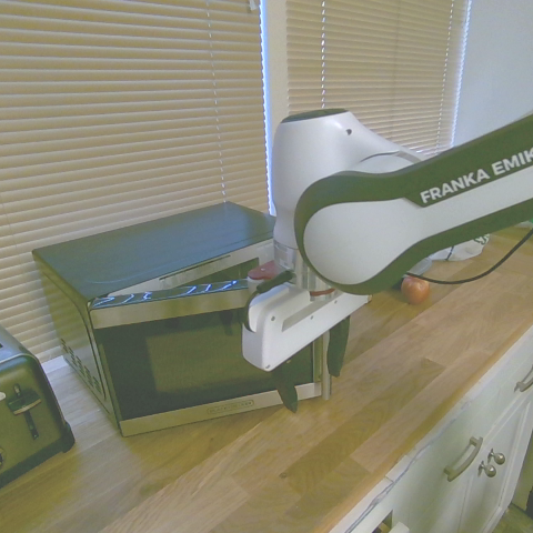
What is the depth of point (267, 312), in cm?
44.9
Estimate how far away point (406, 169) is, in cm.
37.9
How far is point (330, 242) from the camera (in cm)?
33.2
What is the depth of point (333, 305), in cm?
53.2
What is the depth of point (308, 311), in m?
0.499
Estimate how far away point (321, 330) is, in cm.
52.6
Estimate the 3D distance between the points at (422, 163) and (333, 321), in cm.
22.4
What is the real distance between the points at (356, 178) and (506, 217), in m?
0.108
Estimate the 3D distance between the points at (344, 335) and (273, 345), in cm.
15.1
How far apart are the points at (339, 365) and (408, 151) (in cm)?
30.8
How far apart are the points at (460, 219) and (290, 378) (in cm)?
29.8
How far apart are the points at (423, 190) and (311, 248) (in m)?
0.095
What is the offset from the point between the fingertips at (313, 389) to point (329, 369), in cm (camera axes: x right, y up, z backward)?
2.2, 2.0, -2.8
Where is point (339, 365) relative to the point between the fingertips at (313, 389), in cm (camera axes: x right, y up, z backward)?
3.5, 2.8, -1.2
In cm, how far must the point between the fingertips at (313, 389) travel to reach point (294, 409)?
5.0
